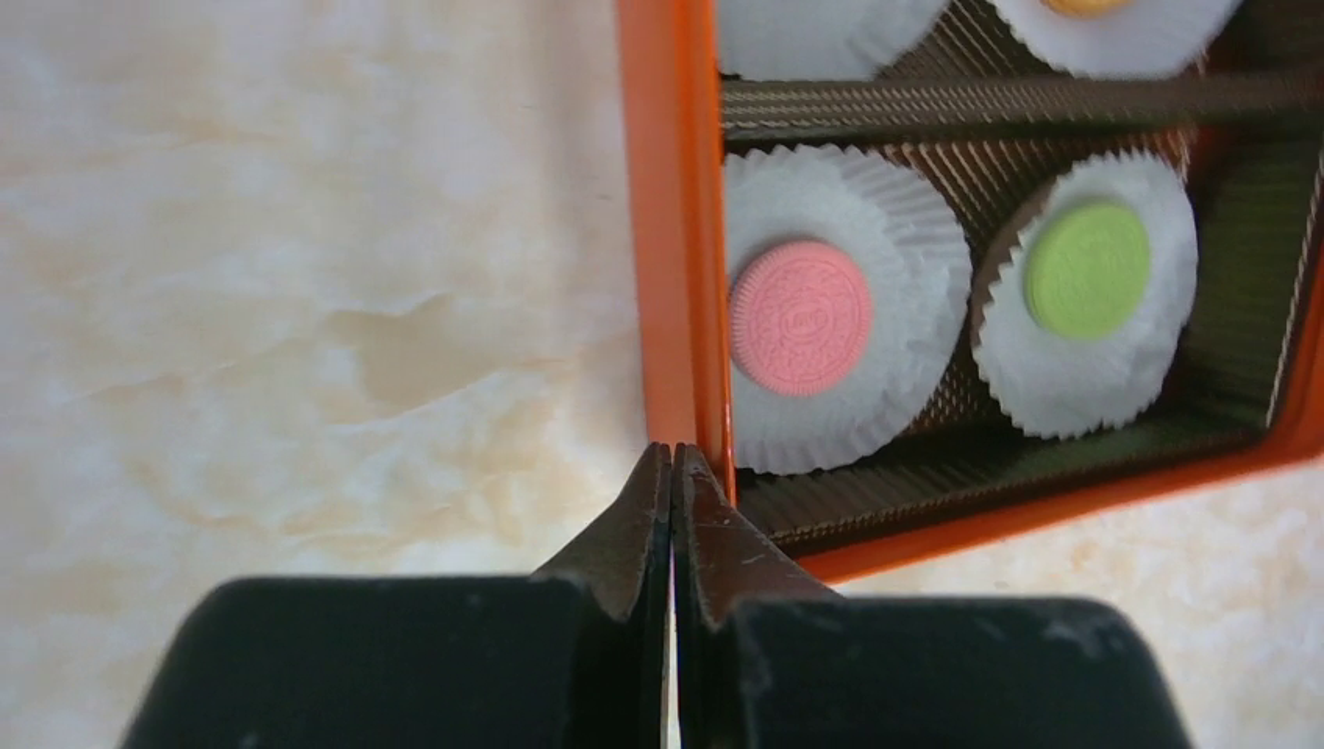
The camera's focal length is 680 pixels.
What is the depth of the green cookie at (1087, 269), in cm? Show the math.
Real size ≈ 4.4 cm
Opposite edges: (1087, 203), (1087, 337)
Apparent size = 337 - 203 = 134 px
Distance from the camera = focal length × real size / apparent size = 680 × 4.4 / 134 = 22.3 cm
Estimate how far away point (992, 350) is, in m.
0.215
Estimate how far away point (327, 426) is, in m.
0.171
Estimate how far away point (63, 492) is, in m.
0.157
